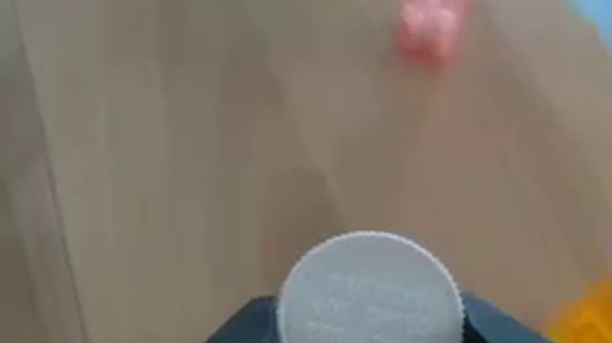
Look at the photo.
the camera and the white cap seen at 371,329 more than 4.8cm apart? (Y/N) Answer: Y
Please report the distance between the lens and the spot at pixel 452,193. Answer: Maybe 21.5cm.
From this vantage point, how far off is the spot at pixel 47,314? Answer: Looks like 34.2cm.
